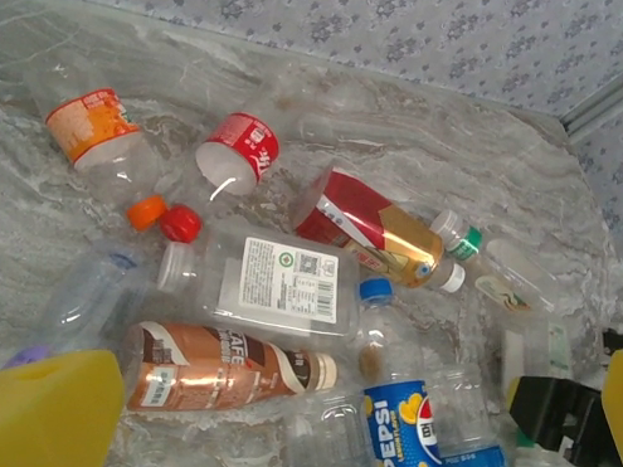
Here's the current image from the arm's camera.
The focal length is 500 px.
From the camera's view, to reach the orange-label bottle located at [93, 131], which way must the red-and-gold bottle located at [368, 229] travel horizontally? left
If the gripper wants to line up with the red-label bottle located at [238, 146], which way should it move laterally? left
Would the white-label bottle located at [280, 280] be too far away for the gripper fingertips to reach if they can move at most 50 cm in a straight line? no
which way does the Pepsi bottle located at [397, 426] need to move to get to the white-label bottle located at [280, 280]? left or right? left
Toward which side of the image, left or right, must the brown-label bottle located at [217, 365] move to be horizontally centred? right
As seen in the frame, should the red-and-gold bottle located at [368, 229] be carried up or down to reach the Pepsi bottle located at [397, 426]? down
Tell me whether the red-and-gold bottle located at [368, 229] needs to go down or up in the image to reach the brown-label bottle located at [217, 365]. down
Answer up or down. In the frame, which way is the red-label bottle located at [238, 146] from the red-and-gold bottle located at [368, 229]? up
